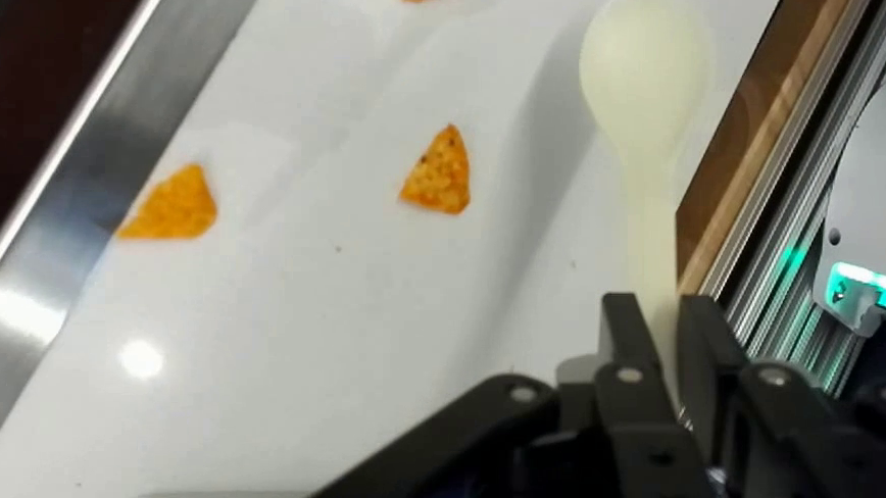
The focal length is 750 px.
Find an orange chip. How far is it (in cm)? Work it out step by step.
Position in the image: (434, 190)
Edge pixels: (428, 209), (463, 139)
Size in the image = sqrt((463 - 428)^2 + (209 - 139)^2) = 78 px
Physical size: about 2.3 cm
Distance = focal length * physical size / size in the image = 750 * 2.3 / 78 = 22.1 cm
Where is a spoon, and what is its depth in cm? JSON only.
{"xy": [647, 45], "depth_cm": 20.4}
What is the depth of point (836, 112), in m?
0.469
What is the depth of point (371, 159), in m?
0.198
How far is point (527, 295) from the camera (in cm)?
26.4
